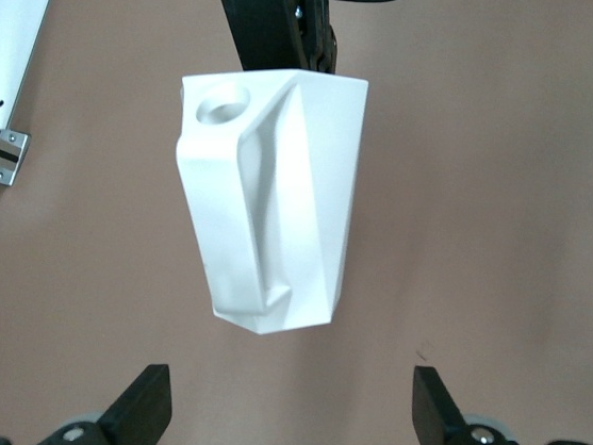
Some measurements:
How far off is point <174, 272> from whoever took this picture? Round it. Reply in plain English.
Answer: The camera is separated from point <174, 272> by 61 centimeters.
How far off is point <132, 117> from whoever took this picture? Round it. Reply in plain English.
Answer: The camera is separated from point <132, 117> by 64 centimeters.
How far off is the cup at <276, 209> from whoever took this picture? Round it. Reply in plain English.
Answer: The camera is separated from the cup at <276, 209> by 15 centimeters.
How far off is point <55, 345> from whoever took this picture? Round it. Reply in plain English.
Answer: The camera is separated from point <55, 345> by 60 centimeters.
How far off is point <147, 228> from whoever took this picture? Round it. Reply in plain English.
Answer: The camera is separated from point <147, 228> by 62 centimeters.
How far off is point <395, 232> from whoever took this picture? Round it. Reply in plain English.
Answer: The camera is separated from point <395, 232> by 60 centimeters.
